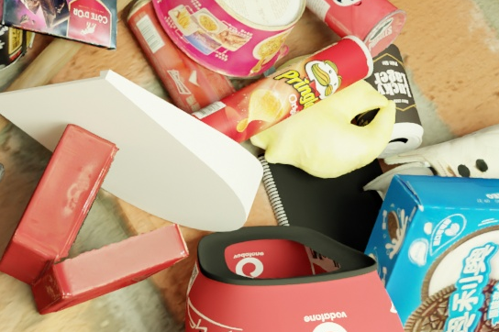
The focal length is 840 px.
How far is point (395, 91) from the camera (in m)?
0.96
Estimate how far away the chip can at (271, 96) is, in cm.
89.8
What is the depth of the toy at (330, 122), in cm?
95.1
